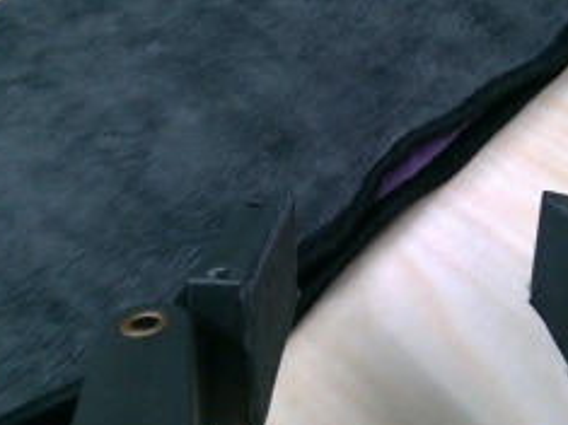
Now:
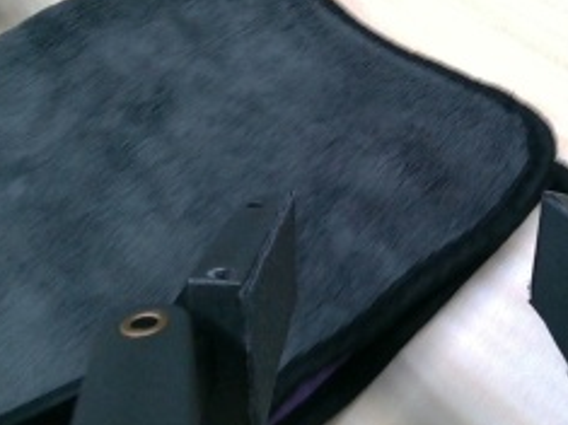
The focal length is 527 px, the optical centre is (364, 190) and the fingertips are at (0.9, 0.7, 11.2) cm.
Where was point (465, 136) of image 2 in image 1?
out of view
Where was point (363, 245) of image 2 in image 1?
[447, 71]
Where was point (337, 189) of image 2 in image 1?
[420, 37]
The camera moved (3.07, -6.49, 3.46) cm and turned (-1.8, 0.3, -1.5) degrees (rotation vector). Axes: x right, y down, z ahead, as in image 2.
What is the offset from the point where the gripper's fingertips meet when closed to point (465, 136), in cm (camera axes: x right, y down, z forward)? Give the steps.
Same point in image 1: out of view, so can't triangulate
Estimated depth ≈ 17.7 cm
Right of the camera = (x − centre x) × depth / focal length = (465 − 364) × 17.7 / 527 = 3.4 cm
Down from the camera = (y − centre y) × depth / focal length = (136 − 190) × 17.7 / 527 = -1.8 cm
Offset = (right, down, depth) − fingertips = (3.4, -1.8, 17.7) − (0.9, 0.7, 11.2) = (2.5, -2.5, 6.5) cm
If I closed now, would that point be between the fingertips? no
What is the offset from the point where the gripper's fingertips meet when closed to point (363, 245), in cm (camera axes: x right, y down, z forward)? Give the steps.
Same point in image 1: (447, 71)
Lens distortion: small
Corrected for the turn = (447, 71) rotated by (1.8, -0.3, 1.5) degrees = (448, 56)
Shift in y = 56 − 245 = -189 px
Pixels from centre = 56 − 190 = -134 px
Depth = (focal length × move down − pixels from centre × move ahead) / shift = (527 × (-6.49) − (-134) × 3.46) / (-189) = (-3420.23 − (-463.64)) / (-189) = -2956.59 / (-189) = 15.6 cm
Right of the camera = (x − centre x) × depth / focal length = (363 − 364) × 15.6 / 527 = 0.0 cm
Down from the camera = (y − centre y) × depth / focal length = (245 − 190) × 15.6 / 527 = 1.6 cm
Offset = (right, down, depth) − fingertips = (0.0, 1.6, 15.6) − (0.9, 0.7, 11.2) = (-0.9, 0.9, 4.4) cm
If I closed now, would that point be between the fingertips? no
